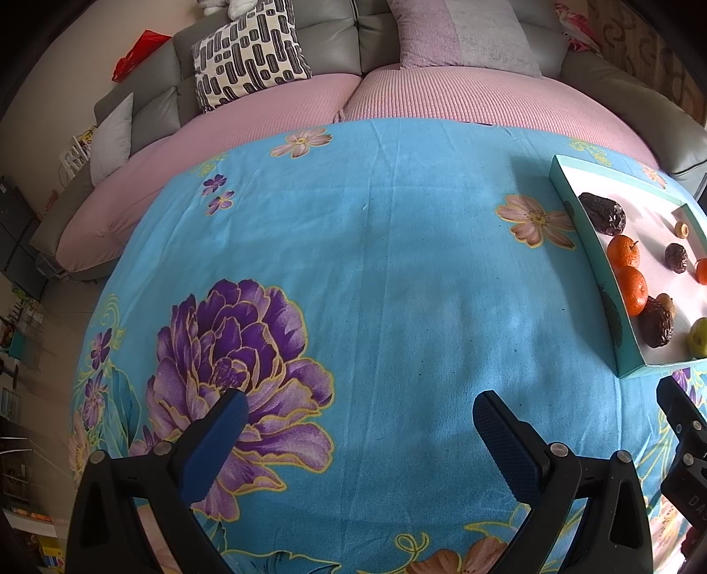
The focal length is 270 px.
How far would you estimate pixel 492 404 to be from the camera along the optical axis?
87 millimetres

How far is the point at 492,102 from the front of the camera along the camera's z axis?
32.8 centimetres

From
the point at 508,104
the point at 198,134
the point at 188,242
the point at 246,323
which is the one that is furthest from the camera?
the point at 198,134

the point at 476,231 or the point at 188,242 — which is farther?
the point at 188,242

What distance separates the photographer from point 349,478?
0.136 meters

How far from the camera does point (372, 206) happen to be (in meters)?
0.237

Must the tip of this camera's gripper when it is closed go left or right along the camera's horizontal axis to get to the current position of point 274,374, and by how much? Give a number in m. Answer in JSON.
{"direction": "left", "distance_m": 0.057}

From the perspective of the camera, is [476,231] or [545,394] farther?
[476,231]

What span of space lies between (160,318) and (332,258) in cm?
18.1

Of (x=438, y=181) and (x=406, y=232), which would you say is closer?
(x=406, y=232)

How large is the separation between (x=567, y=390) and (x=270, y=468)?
0.649 ft

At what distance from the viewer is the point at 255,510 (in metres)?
0.130

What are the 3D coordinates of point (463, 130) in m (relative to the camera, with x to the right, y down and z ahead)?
(0.139, -0.240, 0.282)

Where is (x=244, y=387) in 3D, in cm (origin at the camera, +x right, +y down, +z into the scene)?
(-8.0, 5.4, 17.4)

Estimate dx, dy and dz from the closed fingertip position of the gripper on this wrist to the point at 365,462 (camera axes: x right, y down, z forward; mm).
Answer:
(4, 53, 9)

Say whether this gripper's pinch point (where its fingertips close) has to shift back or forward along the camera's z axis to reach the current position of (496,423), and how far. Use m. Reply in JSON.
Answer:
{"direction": "back", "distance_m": 0.049}

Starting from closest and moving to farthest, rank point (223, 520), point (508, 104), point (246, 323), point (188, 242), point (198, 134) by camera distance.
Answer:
1. point (223, 520)
2. point (246, 323)
3. point (188, 242)
4. point (508, 104)
5. point (198, 134)

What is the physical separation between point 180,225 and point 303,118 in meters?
0.319

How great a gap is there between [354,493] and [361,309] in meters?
0.120

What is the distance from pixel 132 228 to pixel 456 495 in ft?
2.932

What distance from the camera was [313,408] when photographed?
0.161m

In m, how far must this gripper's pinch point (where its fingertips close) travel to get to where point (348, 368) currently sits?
0.039

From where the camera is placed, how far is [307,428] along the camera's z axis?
15.5 cm

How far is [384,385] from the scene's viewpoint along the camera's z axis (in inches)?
6.29

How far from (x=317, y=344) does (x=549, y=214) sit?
0.796 ft

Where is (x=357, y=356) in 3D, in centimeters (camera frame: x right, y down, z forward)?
(0.0, 2.8, 17.2)

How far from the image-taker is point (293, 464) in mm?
144
